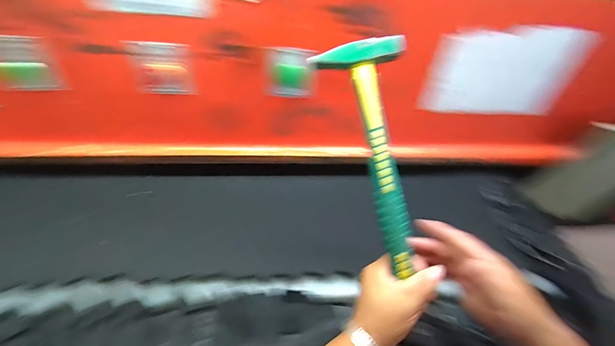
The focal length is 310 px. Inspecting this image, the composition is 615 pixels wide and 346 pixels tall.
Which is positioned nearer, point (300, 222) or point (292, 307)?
point (292, 307)

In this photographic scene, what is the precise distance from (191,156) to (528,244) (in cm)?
71.9

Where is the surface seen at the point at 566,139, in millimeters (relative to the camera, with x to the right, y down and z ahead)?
(571, -74, 676)

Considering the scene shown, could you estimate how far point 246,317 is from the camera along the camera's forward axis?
0.496 meters

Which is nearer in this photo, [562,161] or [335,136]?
[335,136]

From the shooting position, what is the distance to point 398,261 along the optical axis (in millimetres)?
329

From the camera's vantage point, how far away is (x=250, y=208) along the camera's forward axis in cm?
68.0

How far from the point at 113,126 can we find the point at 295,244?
454mm

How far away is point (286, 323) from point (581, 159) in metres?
0.754

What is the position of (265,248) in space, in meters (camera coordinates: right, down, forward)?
(-0.092, 0.166, 0.673)

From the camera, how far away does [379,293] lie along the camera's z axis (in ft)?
1.074

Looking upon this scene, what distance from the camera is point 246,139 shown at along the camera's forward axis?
66.5 cm

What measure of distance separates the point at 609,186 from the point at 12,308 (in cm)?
126.3

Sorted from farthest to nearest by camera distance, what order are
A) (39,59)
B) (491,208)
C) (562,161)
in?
1. (562,161)
2. (491,208)
3. (39,59)

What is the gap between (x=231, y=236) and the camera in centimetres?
68.0

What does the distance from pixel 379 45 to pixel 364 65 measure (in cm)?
2.8

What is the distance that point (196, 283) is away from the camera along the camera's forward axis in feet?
1.709

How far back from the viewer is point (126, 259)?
611 millimetres

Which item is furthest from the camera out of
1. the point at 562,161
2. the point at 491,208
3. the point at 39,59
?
the point at 562,161

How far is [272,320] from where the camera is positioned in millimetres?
504

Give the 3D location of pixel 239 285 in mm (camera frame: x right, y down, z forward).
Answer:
(-118, 195, 528)

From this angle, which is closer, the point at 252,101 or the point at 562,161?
the point at 252,101

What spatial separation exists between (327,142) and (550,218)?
0.631 meters
